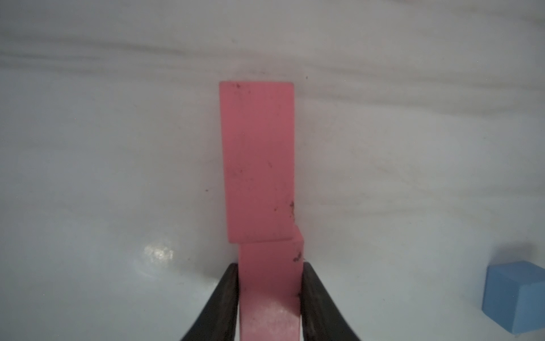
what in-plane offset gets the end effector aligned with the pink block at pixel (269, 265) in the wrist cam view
The offset is 0.0 centimeters left and 1.8 centimeters up.
